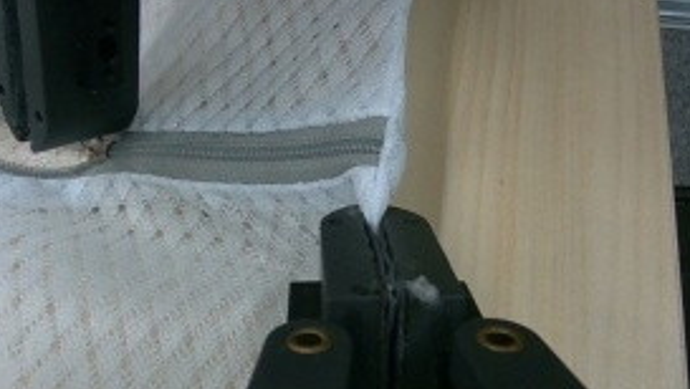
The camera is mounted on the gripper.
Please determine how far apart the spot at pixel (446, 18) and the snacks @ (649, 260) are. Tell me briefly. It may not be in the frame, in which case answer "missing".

missing

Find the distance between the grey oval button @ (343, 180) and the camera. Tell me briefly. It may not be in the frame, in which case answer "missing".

missing

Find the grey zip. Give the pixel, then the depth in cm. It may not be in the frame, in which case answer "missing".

(233, 147), 13.6 cm

